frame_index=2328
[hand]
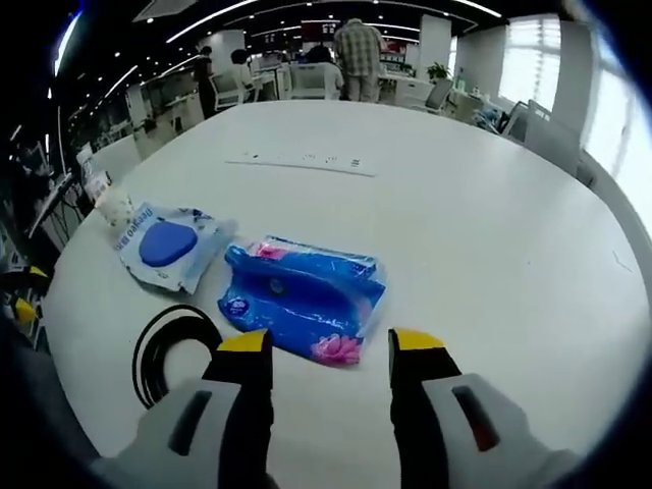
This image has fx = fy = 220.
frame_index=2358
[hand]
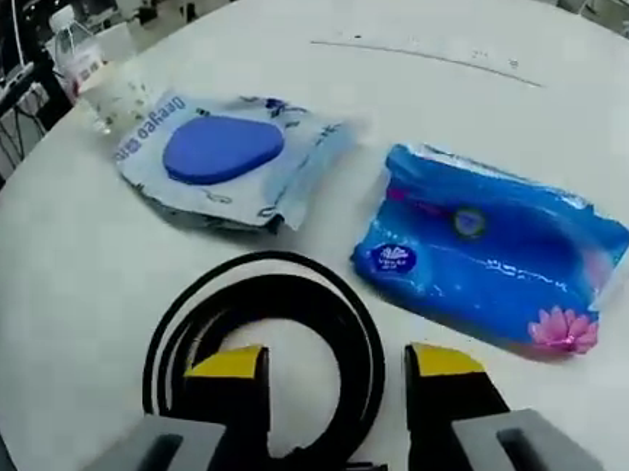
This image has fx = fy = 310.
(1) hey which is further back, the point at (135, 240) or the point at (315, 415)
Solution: the point at (135, 240)
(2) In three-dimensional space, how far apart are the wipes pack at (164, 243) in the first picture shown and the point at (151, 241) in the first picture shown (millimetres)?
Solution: 31 mm
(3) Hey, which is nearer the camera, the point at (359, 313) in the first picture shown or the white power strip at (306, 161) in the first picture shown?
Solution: the point at (359, 313) in the first picture shown
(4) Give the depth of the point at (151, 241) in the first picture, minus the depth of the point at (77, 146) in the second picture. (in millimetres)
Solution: -99 mm
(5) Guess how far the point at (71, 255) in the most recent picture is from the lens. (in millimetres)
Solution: 196 mm
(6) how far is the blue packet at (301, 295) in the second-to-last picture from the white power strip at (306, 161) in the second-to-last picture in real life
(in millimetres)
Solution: 269 mm
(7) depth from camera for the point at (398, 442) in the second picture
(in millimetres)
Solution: 102 mm
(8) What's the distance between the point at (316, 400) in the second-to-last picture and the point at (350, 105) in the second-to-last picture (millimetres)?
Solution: 837 mm
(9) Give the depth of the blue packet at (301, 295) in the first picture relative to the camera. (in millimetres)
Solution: 163 mm
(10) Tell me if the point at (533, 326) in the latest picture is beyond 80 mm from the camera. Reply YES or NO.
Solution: YES
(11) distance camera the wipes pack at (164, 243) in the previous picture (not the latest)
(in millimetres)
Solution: 214 mm
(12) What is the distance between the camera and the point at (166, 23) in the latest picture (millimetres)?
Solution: 3687 mm
